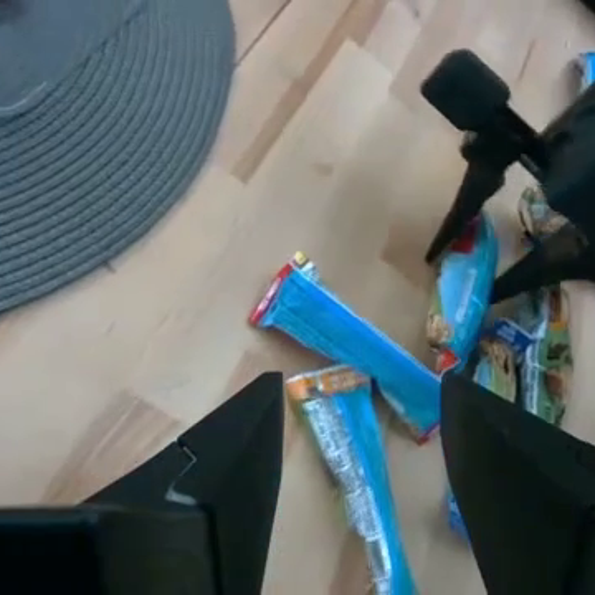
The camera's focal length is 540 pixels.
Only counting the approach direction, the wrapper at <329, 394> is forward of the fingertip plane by 0.139 m.
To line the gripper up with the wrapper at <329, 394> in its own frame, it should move 0.003 m to the left and 0.078 m down.
